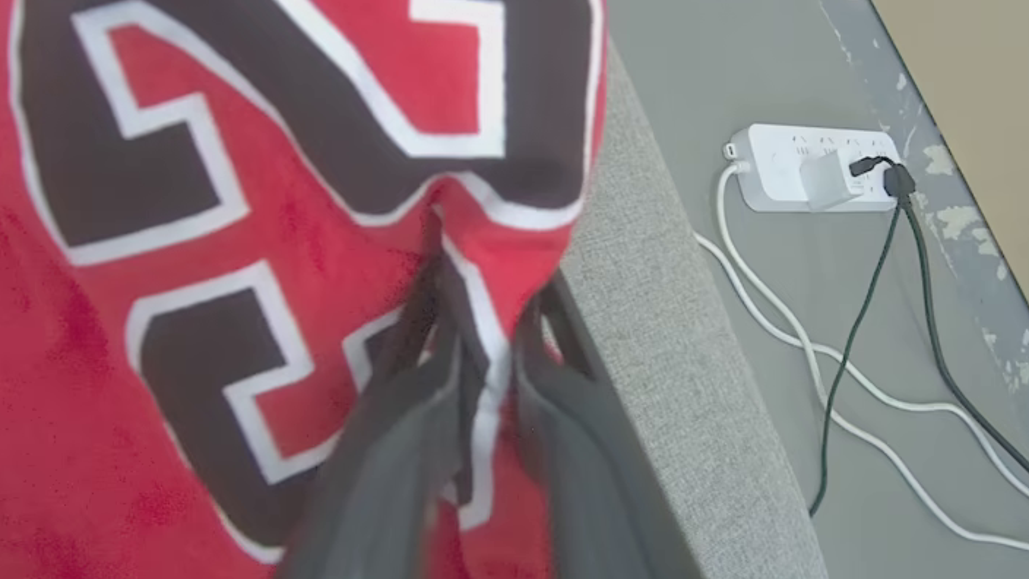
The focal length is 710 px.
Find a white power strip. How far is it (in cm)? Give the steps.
Location: (795, 160)
Edge pixels: (811, 127), (811, 211)
Size in the image = 211 − 127 = 84 px
Real size ≈ 9.3 cm
Distance from the camera = focal length × real size ÷ size in the image = 710 × 9.3 ÷ 84 = 78.6 cm
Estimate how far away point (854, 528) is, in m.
0.63
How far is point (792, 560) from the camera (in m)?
0.23
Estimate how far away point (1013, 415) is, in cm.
76.4
